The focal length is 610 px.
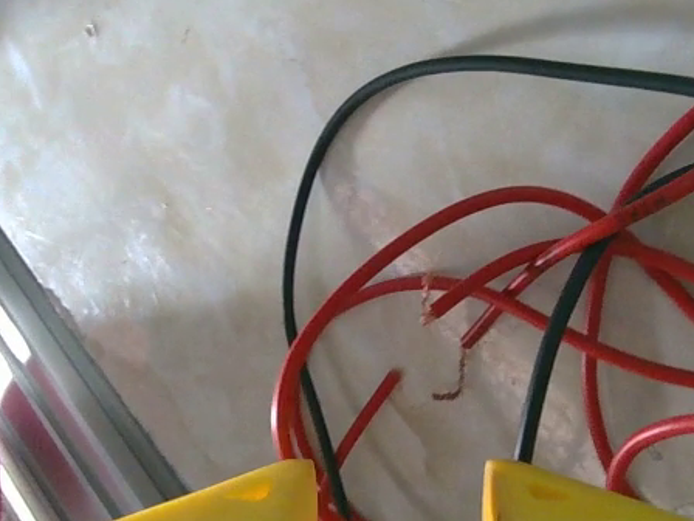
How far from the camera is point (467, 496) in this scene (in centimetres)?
14.5

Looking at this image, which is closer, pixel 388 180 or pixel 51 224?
pixel 388 180

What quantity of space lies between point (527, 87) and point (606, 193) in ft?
0.090

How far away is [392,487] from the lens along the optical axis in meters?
0.157

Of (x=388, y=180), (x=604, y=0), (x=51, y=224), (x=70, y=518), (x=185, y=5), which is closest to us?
(x=604, y=0)

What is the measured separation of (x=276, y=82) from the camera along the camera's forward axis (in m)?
0.159

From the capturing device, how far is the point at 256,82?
0.163 meters

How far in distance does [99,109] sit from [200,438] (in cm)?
10.8

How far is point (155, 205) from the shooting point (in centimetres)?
19.0

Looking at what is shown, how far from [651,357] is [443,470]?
5.8 centimetres

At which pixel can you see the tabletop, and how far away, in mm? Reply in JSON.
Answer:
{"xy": [135, 115], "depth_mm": 189}

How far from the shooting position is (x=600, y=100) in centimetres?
11.7

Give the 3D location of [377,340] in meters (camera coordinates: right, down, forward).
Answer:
(0.008, 0.020, 0.153)

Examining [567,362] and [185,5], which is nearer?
[567,362]

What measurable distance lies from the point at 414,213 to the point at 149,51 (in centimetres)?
9.7

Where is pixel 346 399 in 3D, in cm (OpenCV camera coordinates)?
(0.0, 3.6, 16.1)

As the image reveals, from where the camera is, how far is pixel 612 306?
0.121 metres

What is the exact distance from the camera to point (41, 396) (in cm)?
23.9
